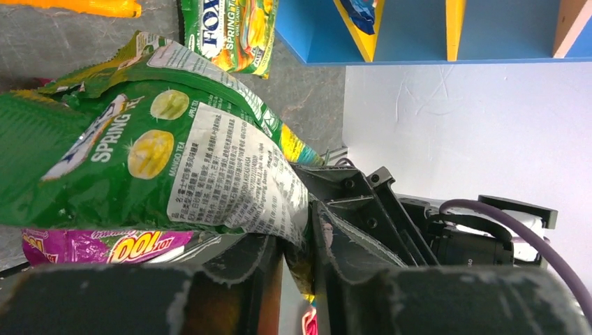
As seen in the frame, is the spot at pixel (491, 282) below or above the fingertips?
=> Below.
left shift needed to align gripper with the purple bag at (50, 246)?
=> Yes.
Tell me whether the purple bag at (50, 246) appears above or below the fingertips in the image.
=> Below.
